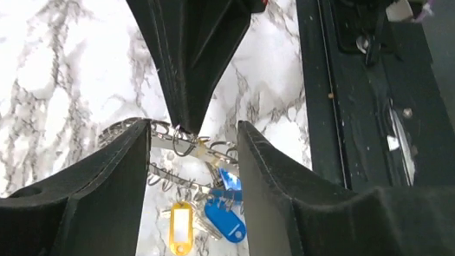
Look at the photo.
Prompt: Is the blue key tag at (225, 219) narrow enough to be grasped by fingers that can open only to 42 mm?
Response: Yes

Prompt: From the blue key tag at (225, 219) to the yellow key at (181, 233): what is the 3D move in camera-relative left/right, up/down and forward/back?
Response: Left 43 mm; down 13 mm; back 2 mm

